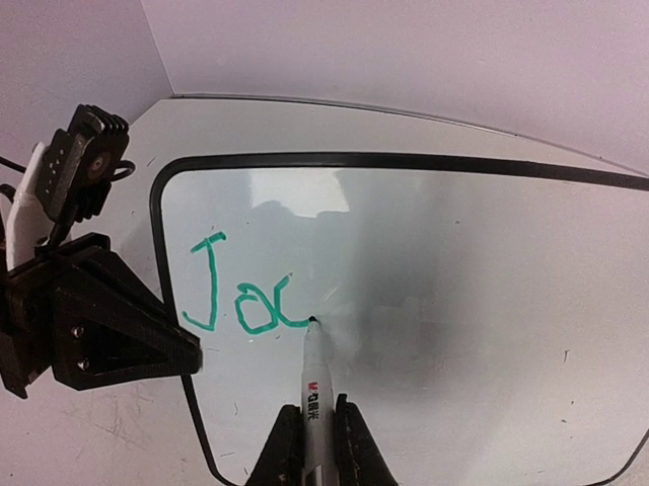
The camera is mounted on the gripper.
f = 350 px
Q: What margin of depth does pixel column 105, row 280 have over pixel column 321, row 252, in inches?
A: Pixel column 105, row 280 sits 1.0 in further back.
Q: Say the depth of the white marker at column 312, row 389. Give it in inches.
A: The camera is 3.8 in from the white marker at column 312, row 389.
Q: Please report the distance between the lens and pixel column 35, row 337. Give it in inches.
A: Approximately 4.9 in.
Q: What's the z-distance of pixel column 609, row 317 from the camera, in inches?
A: Maybe 4.8 in.
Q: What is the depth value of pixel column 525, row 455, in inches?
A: The depth is 6.4 in.
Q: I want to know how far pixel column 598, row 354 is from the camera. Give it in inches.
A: I'd say 5.1 in.
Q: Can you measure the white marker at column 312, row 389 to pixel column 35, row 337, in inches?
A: 5.3 in or so.
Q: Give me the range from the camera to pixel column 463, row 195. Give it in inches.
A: Pixel column 463, row 195 sits about 4.6 in away.
